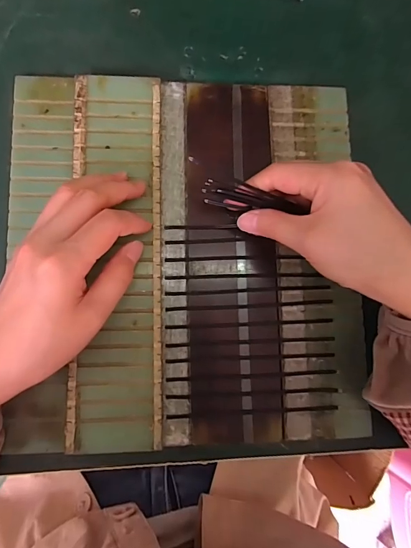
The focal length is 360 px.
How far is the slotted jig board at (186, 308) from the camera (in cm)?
26.8
